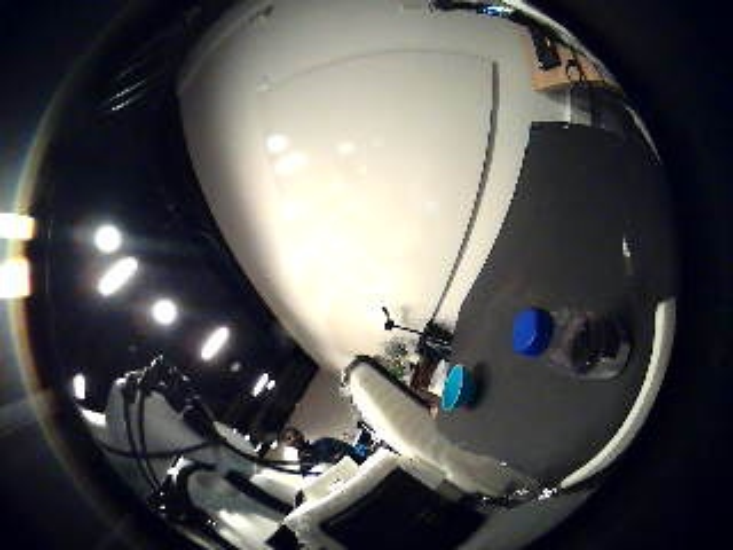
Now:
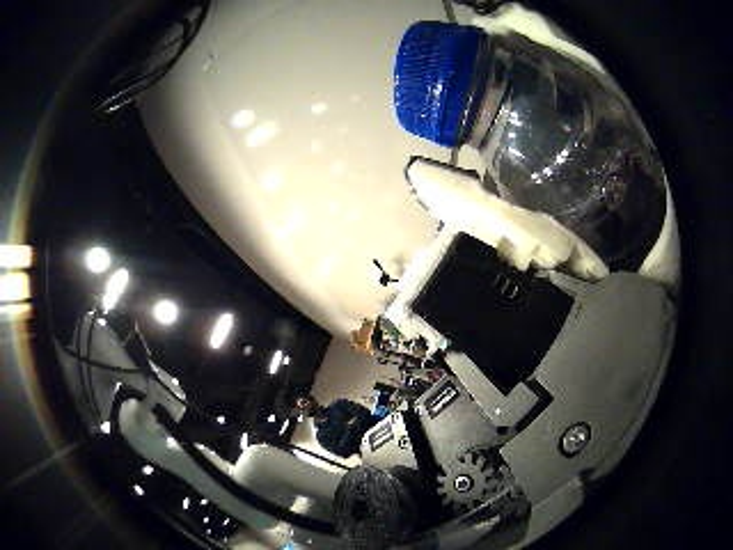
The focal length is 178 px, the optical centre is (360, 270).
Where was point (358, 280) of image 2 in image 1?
[358, 319]
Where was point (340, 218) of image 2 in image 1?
[359, 264]
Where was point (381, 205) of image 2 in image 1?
[399, 260]
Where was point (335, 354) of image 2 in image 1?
[319, 385]
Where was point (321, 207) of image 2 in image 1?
[344, 251]
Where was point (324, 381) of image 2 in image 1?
[304, 411]
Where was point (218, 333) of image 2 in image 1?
[211, 345]
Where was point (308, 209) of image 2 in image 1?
[331, 250]
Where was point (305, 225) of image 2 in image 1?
[324, 263]
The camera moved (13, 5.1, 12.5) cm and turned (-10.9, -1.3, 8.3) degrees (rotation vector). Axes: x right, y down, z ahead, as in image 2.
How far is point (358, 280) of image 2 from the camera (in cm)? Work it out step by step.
Match in image 1: (358, 319)
Lens distortion: small
Without the rotation = (358, 319) rotated by (10.9, 1.3, -8.3) degrees = (366, 284)
Shift in x = 366 - 358 = 8 px, too small to triangulate
Depth ~ 173.5 cm
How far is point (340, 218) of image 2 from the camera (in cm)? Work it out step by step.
Match in image 1: (359, 264)
Lens distortion: small
Without the rotation = (359, 264) rotated by (10.9, 1.3, -8.3) degrees = (360, 229)
Shift in x = 360 - 340 = 20 px
Pixels from centre = 360 - 360 = 0 px
Depth = (focal length * move right - pixels from centre * move ahead) / shift = (178 * 13 - 0 * 12.5) / 20 = (2314 - 0) / 20 = 2314 / 20 = 115.7 cm
